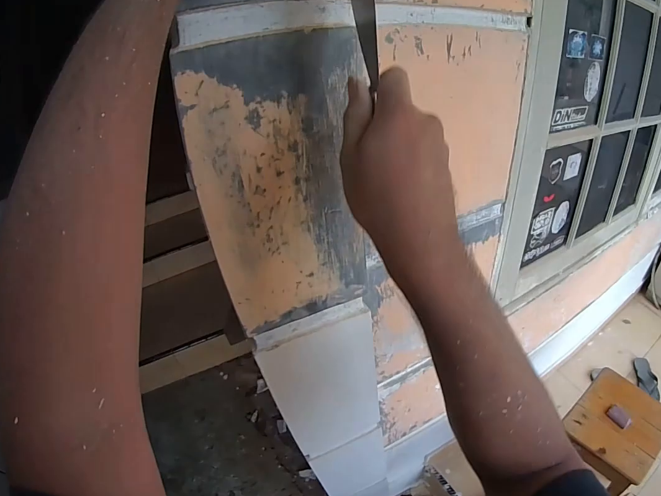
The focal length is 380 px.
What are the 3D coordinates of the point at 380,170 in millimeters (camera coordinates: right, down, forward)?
(30, -48, 229)

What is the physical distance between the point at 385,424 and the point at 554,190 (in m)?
0.677

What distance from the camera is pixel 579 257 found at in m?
0.930

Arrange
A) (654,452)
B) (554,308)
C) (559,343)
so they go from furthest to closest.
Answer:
(559,343) → (554,308) → (654,452)

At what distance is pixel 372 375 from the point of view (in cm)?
56.8

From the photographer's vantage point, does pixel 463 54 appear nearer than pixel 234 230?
No

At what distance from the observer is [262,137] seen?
0.313 m

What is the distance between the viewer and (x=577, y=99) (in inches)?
23.23

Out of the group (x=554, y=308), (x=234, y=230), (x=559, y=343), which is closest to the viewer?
(x=234, y=230)

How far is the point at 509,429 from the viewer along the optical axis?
0.809 feet

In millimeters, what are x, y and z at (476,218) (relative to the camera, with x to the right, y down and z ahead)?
(244, -51, 608)

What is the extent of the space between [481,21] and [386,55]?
0.167 m

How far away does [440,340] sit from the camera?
0.809ft

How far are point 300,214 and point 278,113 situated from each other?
0.103 m

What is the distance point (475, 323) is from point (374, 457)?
26.51 inches

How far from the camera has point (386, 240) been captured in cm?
23.7

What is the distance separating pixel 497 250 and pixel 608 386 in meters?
0.597

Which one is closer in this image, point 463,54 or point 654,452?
point 463,54

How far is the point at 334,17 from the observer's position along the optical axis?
0.282 meters

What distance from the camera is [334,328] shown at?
0.482m

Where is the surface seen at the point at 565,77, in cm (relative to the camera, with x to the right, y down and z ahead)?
(40.7, -31.5, 53.9)

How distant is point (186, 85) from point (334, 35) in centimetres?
12.8
